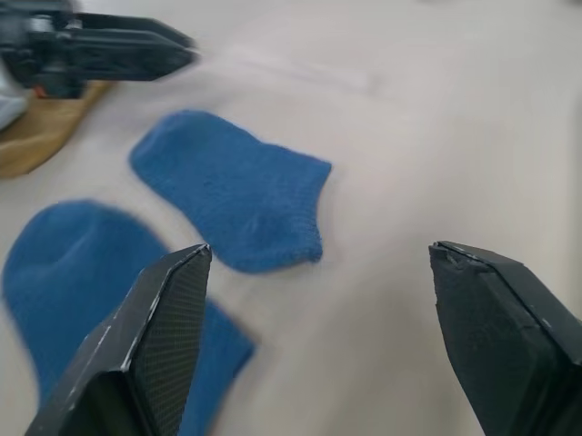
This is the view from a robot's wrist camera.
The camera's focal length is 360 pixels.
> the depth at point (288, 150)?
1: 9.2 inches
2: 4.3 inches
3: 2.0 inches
1
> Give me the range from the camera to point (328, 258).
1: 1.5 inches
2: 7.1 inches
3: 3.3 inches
2
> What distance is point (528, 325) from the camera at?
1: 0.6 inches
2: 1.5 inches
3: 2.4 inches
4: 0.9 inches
3
